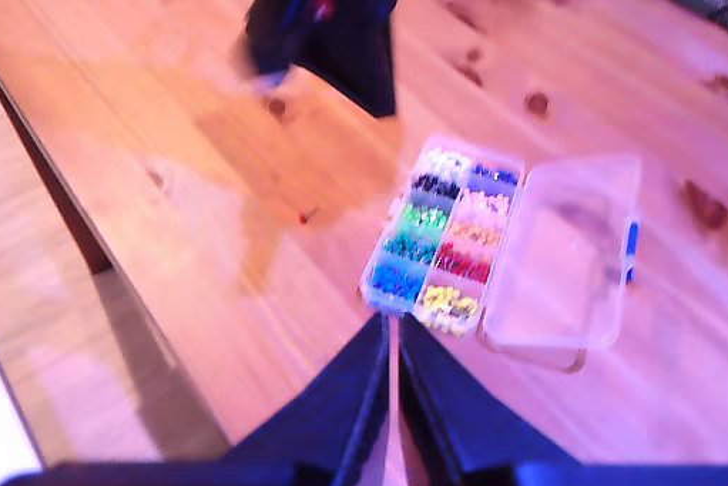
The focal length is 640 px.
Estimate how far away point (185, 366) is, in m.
0.32
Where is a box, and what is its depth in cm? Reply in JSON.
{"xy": [559, 257], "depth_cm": 37.3}
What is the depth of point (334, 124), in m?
0.44
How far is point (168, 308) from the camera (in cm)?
34.1
